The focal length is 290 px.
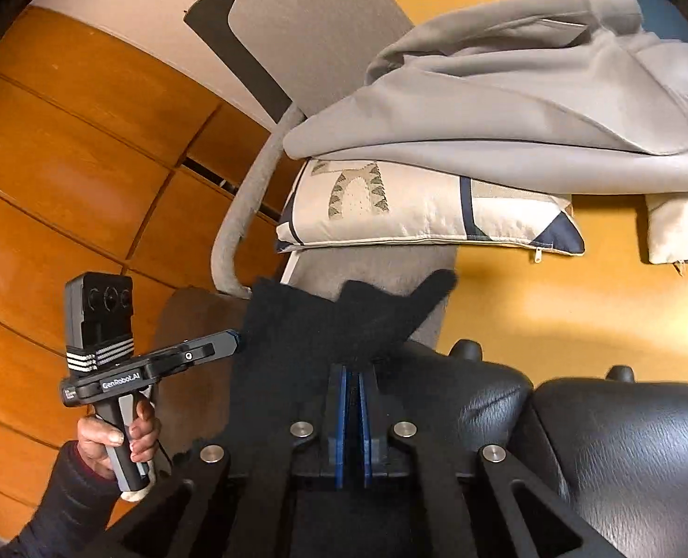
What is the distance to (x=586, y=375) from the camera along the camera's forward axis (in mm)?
198

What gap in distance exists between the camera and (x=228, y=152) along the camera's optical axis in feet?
3.274

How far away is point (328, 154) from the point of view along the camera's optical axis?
463 mm

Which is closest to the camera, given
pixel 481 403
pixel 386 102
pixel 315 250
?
pixel 481 403

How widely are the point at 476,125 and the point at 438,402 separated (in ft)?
0.928

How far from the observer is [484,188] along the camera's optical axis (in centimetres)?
27.5

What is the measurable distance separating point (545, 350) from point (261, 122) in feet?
4.201

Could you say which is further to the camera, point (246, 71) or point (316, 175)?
point (246, 71)

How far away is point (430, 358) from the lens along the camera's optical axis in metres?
0.144

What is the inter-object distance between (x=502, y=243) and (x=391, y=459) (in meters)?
0.298

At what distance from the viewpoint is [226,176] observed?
1000 mm

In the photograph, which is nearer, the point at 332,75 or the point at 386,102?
the point at 386,102

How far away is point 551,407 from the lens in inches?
3.73

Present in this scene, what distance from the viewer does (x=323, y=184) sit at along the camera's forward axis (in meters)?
0.458

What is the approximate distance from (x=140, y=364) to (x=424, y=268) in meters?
0.353

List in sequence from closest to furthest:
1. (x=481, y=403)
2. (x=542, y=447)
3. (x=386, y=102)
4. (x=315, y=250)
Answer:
(x=542, y=447), (x=481, y=403), (x=386, y=102), (x=315, y=250)

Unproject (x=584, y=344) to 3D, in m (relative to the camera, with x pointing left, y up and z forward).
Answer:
(-0.245, -0.062, 0.211)

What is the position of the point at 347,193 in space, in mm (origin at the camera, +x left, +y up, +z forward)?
(-6, 127, 413)

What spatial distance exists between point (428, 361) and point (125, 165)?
3.629ft

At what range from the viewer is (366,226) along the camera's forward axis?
400 millimetres

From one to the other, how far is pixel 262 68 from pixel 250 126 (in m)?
0.495

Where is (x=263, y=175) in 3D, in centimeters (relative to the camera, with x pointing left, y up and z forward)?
(17.6, 22.8, 58.4)

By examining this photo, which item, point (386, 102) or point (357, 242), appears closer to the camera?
point (386, 102)
